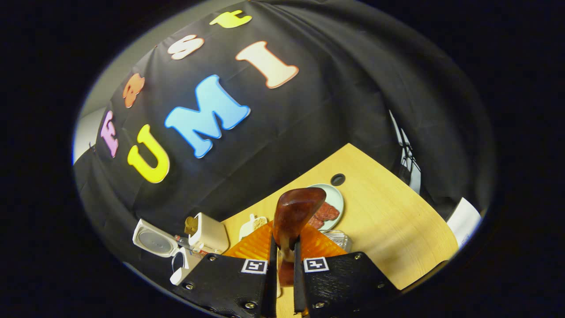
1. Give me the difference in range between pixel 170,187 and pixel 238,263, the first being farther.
~55.9 cm
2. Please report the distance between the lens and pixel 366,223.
~27.4 cm
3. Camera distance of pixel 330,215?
~34.8 cm
